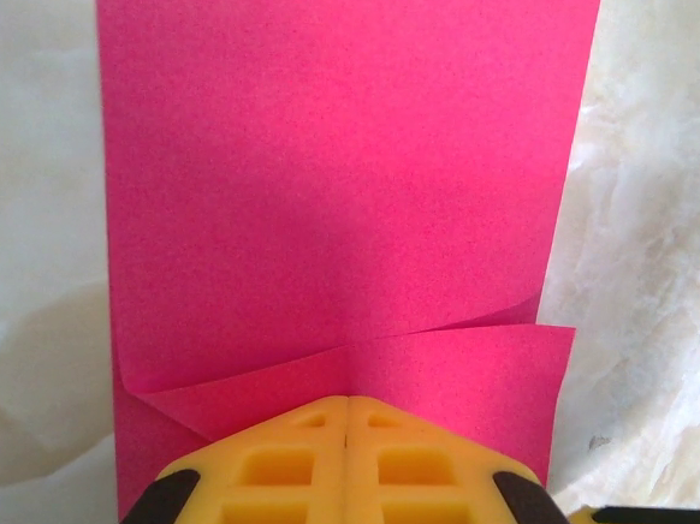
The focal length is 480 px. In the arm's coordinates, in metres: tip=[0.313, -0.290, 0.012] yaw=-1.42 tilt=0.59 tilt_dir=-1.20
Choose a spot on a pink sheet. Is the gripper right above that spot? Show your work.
Pink sheet: at (338, 132)
Where the gripper would land: (344, 418)
Error right in the picture ≈ -0.002 m
Error up in the picture ≈ 0.056 m
Picture right, in the arm's axes = (cos(yaw), sin(yaw)) = (cos(-1.42), sin(-1.42)) = (0.150, -0.989)
Picture up, in the arm's axes = (-sin(yaw), cos(yaw)) = (0.989, 0.150)
Move = error right * picture right + error up * picture up = -0.002 * (0.150, -0.989) + 0.056 * (0.989, 0.150) = (0.055, 0.010) m
Goal = tip + move = (0.313, -0.290) + (0.055, 0.010) = (0.368, -0.280) m
Length of the move = sqrt(0.055^2 + 0.010^2) = 0.056 m
Lined up (within 0.02 m)? 0.056 >= 0.02, so no
